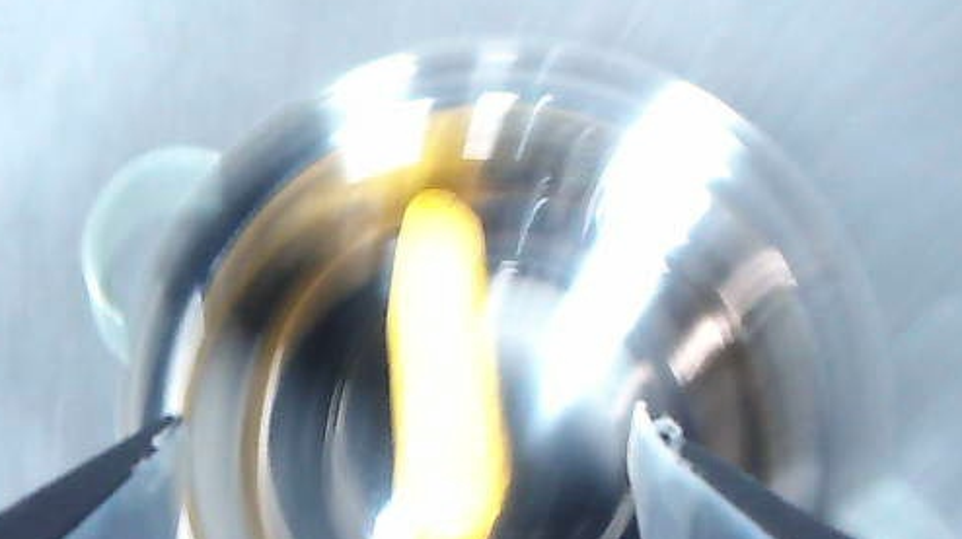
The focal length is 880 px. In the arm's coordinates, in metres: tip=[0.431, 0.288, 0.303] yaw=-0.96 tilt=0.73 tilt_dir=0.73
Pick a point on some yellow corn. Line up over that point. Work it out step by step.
Yellow corn: at (444, 380)
Spot straight below the gripper: (475, 530)
Error right in the image ≈ -0.010 m
Error up in the image ≈ 0.052 m
Image right, in the arm's axes = (cos(yaw), sin(yaw)) = (cos(-0.96), sin(-0.96)) = (0.574, -0.819)
Image up, in the arm's axes = (-sin(yaw), cos(yaw)) = (0.819, 0.574)
Move = error right × image right + error up × image up = -0.010 × (0.574, -0.819) + 0.052 × (0.819, 0.574) = (0.037, 0.038) m
New position = tip + move = (0.431, 0.288) + (0.037, 0.038) = (0.468, 0.326) m
Distance to move = √(0.037² + 0.038²) = 0.053 m
Lined up before moving (within 0.02 m)? 0.053 ≥ 0.02, so no
